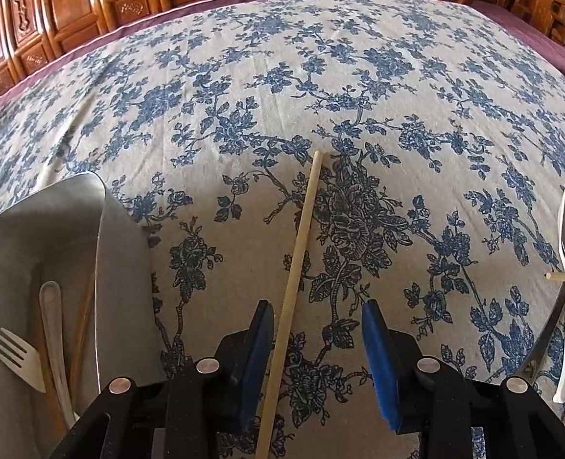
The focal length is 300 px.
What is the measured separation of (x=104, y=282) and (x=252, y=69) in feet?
0.78

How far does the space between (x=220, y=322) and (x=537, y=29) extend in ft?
4.89

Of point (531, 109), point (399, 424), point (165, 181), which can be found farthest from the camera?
point (531, 109)

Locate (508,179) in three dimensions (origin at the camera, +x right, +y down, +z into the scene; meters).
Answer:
(0.162, -0.037, 0.171)

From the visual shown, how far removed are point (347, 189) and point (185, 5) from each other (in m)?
1.03

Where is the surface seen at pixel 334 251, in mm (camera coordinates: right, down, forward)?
(27, 12, 156)

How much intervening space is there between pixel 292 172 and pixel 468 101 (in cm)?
18.6

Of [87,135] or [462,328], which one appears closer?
[462,328]

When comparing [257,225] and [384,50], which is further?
[384,50]

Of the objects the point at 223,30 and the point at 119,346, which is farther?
the point at 223,30

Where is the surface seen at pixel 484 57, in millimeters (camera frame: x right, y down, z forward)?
(251, -227, 276)

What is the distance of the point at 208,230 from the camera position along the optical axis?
0.557ft

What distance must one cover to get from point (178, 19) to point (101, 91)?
8.33 inches

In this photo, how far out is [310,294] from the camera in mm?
145

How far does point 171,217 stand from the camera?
6.99 inches

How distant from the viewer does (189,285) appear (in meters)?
0.15

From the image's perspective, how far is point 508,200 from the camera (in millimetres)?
162

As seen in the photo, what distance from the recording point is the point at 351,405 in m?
0.12

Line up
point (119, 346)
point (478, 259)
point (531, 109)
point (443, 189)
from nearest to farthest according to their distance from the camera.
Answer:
point (119, 346)
point (478, 259)
point (443, 189)
point (531, 109)

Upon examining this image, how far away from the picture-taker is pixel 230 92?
0.794 feet

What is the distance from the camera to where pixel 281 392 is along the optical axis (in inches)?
4.81

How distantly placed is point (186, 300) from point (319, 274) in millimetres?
71

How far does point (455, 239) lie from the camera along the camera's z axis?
15.2 centimetres
